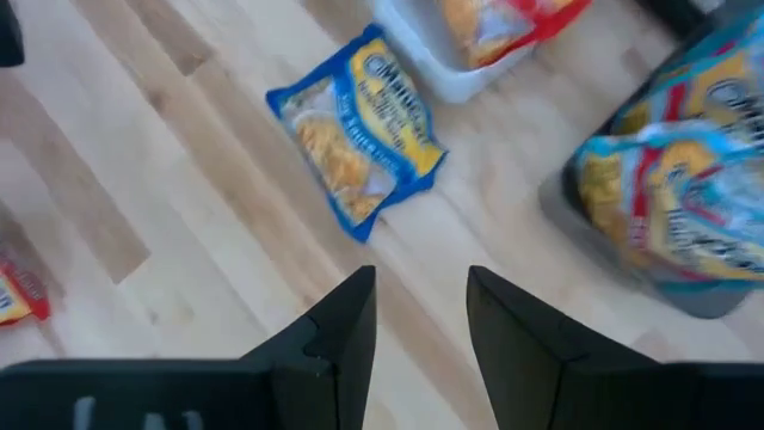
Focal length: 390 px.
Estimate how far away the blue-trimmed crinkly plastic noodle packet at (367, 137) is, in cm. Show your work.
True size ≈ 13.9 cm
Edge pixels: (323, 63), (404, 198)
Size in the image = √((404 - 323)² + (198 - 63)²) = 157 px
Distance = focal length · true size / size in the image = 390 · 13.9 / 157 = 34.5 cm
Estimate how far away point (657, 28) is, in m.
0.337
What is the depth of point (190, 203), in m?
0.367
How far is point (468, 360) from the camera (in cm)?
33.3
